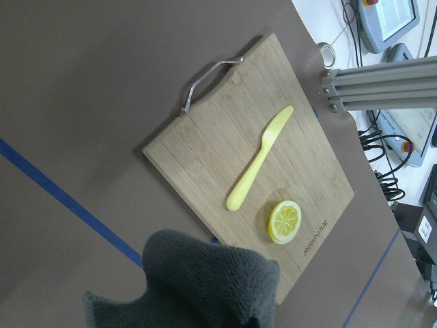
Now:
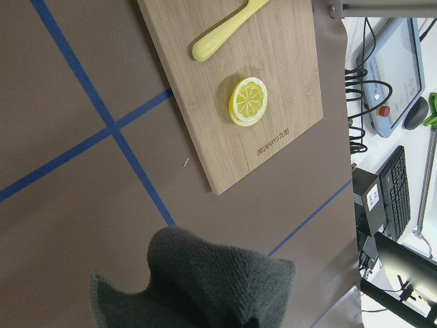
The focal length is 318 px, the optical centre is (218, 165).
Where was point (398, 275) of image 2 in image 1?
out of view
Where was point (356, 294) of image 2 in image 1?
out of view
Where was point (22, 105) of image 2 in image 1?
[50, 278]
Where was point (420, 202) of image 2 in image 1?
out of view
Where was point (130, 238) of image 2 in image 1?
out of view
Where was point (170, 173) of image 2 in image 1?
hidden
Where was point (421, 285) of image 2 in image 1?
out of view
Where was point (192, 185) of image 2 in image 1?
hidden
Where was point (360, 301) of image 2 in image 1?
out of view
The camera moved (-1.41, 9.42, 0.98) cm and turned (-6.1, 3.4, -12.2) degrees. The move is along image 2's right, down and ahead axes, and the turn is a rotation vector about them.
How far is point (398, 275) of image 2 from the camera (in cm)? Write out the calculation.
In image 1: out of view, so can't triangulate
Depth ≈ 91.6 cm
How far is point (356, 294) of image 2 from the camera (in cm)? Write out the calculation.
In image 1: out of view, so can't triangulate
Depth ≈ 99.1 cm
